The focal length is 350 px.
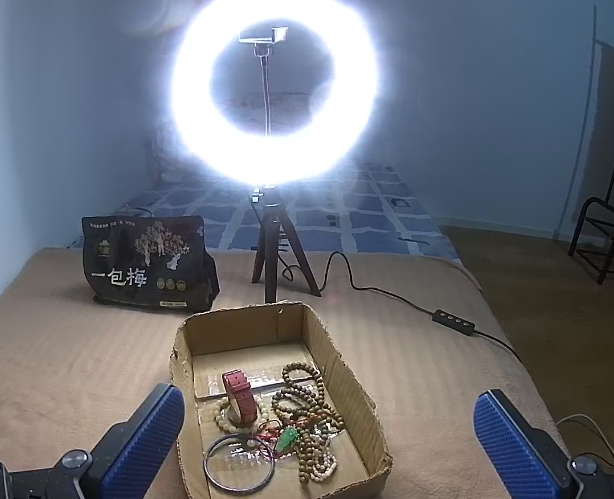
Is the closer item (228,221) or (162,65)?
(228,221)

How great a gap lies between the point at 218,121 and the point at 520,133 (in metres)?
1.76

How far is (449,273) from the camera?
67.0 centimetres

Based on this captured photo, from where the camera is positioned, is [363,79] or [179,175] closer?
[363,79]

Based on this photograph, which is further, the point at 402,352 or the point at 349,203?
the point at 349,203

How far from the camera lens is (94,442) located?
11.60 inches

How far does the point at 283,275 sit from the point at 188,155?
31.55 inches

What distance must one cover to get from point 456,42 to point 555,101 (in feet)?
2.15

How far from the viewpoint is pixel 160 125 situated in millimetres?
1147

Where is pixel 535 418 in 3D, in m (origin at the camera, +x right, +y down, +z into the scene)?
(0.289, 0.208, 0.336)

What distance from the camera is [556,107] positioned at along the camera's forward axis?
147.1cm

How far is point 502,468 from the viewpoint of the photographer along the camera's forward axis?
0.07 metres

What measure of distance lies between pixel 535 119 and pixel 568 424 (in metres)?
1.57

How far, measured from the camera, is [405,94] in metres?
1.56

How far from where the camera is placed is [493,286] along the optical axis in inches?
51.83

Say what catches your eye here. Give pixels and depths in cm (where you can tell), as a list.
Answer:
- black snack bag (150, 264): 51.7 cm
- tripod (270, 258): 51.0 cm
- shallow cardboard box (357, 407): 32.0 cm
- red watch strap (241, 392): 31.9 cm
- green pendant (288, 438): 30.9 cm
- silver bangle (239, 463)

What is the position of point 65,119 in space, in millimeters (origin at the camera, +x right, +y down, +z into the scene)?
(-640, -359, 722)

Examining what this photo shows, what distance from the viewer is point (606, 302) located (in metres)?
1.17
